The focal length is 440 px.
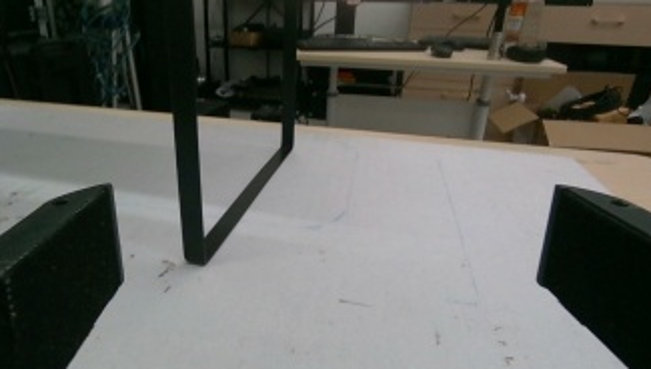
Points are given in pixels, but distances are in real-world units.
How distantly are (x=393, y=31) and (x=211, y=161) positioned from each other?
264.4cm

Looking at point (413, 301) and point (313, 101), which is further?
point (313, 101)

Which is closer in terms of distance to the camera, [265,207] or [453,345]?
[453,345]

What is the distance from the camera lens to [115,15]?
2.131m

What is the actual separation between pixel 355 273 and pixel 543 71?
48.76 inches

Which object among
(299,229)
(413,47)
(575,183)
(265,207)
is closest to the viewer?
(299,229)

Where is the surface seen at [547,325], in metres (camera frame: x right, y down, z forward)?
(0.101, 0.064, 0.208)

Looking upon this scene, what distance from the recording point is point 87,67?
6.377ft

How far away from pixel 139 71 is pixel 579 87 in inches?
91.75

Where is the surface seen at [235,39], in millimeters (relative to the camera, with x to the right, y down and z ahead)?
(-643, -1033, 3024)

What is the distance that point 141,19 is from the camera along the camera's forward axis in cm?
223.6

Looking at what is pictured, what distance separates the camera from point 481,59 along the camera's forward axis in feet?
4.301

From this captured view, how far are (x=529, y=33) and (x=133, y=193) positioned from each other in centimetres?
134.3

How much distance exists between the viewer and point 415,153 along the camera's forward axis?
41.0 centimetres

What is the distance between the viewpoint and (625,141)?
1710 millimetres

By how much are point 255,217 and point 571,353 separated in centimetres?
17.9

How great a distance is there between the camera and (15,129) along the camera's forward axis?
1.370ft

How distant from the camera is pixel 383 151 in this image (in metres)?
0.413

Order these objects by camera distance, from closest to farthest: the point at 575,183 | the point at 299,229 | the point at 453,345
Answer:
1. the point at 453,345
2. the point at 299,229
3. the point at 575,183

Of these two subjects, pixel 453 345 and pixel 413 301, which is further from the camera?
pixel 413 301

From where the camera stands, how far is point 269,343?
7.19 inches

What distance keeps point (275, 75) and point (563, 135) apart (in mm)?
2127

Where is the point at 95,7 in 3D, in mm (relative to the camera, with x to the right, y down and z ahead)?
(-1200, -924, 2139)
